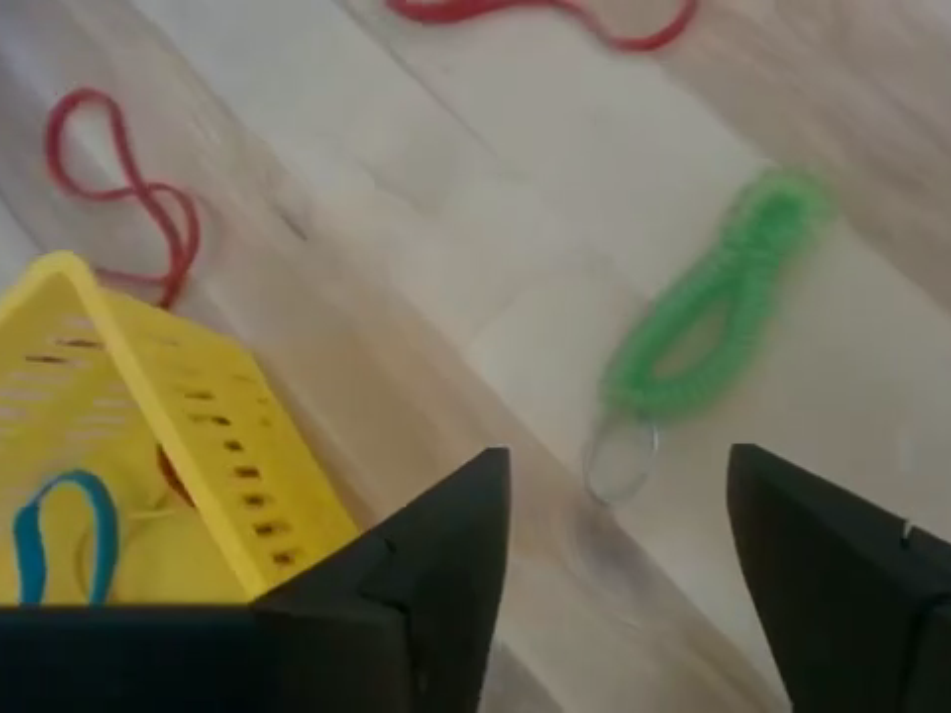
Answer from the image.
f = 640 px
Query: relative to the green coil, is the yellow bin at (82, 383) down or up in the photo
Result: Down.
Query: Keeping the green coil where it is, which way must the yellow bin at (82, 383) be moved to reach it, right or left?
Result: Right.
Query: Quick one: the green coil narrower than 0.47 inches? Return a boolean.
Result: False
